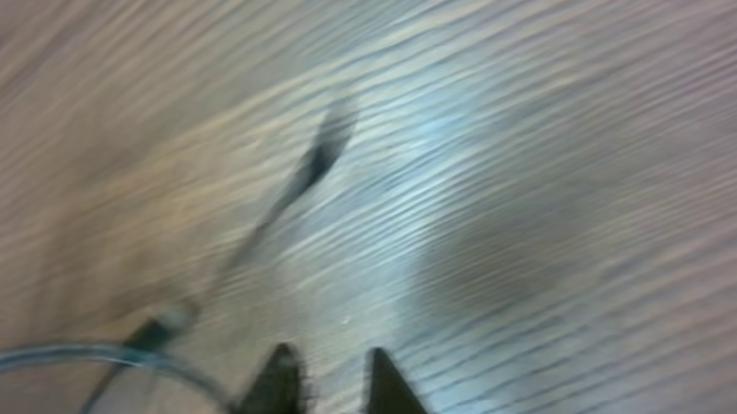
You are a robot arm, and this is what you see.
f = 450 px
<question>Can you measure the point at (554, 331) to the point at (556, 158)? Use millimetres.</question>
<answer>93 mm.</answer>
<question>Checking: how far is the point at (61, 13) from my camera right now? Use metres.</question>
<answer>0.281 m.</answer>
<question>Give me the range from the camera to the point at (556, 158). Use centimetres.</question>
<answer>24.2 cm.</answer>
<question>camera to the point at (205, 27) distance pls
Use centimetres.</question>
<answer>26.7 cm.</answer>
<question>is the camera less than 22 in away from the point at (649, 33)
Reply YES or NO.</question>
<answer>YES.</answer>
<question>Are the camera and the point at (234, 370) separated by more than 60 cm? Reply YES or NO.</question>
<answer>NO.</answer>
